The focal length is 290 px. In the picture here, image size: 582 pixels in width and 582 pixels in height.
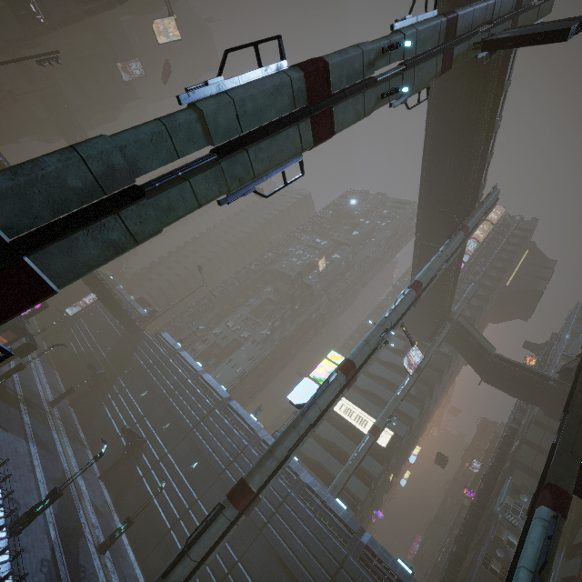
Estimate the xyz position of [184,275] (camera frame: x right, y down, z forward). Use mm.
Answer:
(-29123, -4090, 79312)

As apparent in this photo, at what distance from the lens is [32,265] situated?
210 inches

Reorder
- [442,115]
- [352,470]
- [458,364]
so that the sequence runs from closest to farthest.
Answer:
[442,115] < [352,470] < [458,364]

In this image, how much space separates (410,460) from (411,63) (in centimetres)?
5404

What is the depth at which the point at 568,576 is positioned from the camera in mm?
25641

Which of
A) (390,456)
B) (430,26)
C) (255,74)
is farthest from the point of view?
(390,456)

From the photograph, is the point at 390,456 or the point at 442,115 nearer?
the point at 442,115

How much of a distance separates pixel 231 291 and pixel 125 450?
40.3 metres

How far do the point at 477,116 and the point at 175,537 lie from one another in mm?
43683

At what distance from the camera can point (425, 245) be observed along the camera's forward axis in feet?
117

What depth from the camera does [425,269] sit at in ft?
77.3

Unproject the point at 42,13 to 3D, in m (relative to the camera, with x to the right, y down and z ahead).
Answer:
(-42.68, -47.67, 49.94)

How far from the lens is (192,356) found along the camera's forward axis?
57688 millimetres

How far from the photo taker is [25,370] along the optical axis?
32531mm

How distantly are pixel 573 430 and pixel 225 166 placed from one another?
62.4ft

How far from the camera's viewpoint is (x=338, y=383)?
58.6 feet

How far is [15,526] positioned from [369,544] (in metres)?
22.8

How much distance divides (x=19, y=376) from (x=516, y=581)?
137 feet

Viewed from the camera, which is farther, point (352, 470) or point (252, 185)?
point (352, 470)

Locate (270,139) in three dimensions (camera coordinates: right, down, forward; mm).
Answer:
(-565, -4183, 8039)

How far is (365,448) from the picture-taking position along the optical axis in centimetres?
2898

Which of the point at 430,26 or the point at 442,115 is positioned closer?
the point at 430,26

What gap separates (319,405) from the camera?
17078 mm
